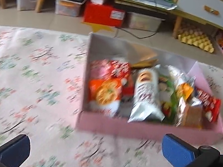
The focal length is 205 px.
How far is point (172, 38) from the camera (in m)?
1.24
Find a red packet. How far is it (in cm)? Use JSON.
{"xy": [208, 106], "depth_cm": 32.0}
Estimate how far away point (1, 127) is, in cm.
26.4
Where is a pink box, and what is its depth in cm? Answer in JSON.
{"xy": [148, 131], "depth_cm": 28.5}
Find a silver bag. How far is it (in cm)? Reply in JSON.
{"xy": [145, 98], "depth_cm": 26.6}
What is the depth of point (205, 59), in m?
1.17
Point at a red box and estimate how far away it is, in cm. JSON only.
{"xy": [104, 13], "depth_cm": 110.6}
